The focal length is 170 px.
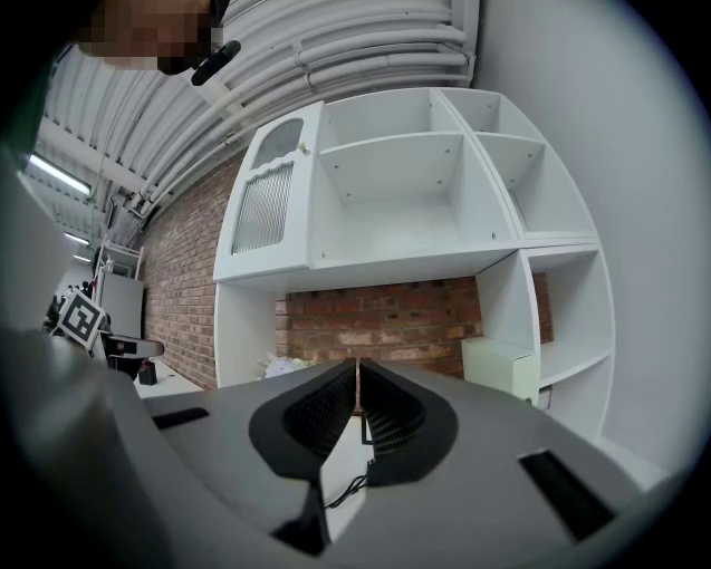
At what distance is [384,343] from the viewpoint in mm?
574

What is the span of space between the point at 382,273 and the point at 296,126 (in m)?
0.580

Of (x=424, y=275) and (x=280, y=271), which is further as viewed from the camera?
(x=424, y=275)

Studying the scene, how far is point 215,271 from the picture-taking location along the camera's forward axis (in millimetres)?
380

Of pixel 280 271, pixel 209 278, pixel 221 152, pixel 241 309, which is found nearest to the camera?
pixel 280 271

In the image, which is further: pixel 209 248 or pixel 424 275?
pixel 209 248

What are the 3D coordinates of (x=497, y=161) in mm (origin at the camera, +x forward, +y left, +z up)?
(357, -446, 384)

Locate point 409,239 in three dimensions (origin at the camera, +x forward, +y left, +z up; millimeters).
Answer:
(539, -180, 151)

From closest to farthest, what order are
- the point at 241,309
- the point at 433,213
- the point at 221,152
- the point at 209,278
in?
the point at 241,309 → the point at 433,213 → the point at 209,278 → the point at 221,152

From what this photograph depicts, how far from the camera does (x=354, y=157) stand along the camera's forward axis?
1.315 ft

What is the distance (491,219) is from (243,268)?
57.8cm

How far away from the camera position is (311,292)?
0.671 m

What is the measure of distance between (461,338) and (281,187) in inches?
28.26

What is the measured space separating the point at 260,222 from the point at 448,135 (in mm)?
532

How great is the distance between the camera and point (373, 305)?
60.5 cm

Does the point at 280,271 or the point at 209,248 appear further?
the point at 209,248

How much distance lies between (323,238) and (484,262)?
1.260ft

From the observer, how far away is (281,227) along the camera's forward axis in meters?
0.348

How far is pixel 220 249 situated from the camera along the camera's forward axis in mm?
391

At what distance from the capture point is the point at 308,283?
0.471 meters

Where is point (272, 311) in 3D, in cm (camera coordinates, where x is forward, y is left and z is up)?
(59.9, 31.1, -10.5)

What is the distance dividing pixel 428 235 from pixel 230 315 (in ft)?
2.159

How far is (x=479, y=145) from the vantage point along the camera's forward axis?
28.5cm
